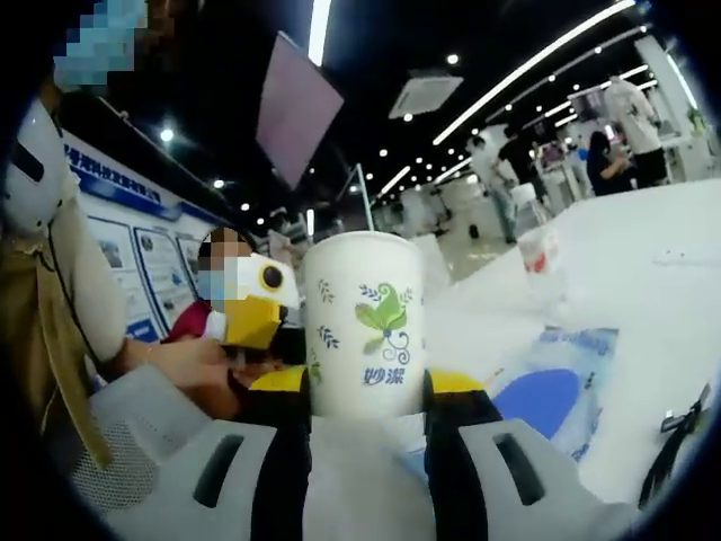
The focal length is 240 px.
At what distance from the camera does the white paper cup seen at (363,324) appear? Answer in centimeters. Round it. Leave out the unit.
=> 9
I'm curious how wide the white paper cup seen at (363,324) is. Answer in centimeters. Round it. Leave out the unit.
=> 5
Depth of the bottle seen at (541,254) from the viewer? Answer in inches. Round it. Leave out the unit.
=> 9
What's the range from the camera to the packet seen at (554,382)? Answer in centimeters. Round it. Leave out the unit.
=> 14
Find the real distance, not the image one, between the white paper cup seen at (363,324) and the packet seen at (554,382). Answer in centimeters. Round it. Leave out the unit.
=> 19
